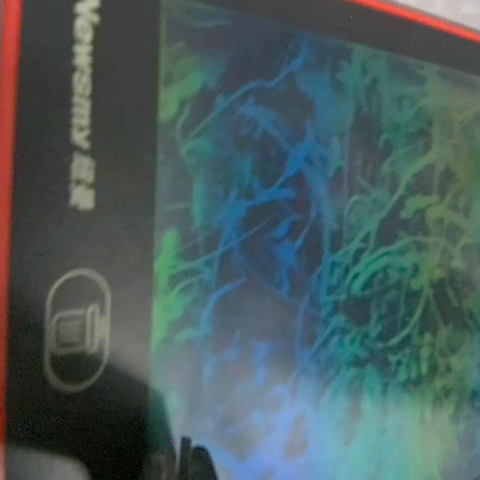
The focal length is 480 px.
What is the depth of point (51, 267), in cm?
8.5
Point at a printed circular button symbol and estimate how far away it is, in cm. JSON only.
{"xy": [81, 298], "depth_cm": 8.7}
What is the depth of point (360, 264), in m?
0.122
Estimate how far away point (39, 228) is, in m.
0.084
